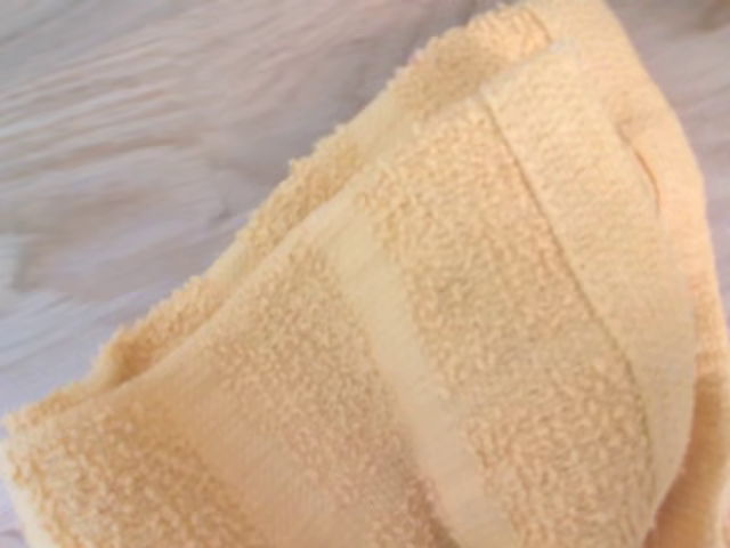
estimated depth of the surface at (x=186, y=74):
17.2 centimeters
the surface at (x=286, y=178) range from camera:
16.8 centimeters
depth to the surface at (x=5, y=235):
17.2 centimeters
the surface at (x=233, y=179) depth value:
17.0 centimeters
the surface at (x=211, y=86) depth:
17.2 centimeters
the surface at (x=297, y=85) distance to camera:
17.1 centimeters
